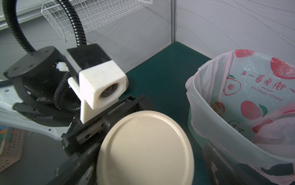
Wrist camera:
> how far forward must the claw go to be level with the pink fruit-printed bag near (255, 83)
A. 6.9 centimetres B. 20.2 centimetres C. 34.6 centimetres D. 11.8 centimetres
B
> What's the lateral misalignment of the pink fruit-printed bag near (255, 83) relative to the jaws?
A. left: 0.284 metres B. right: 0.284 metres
B
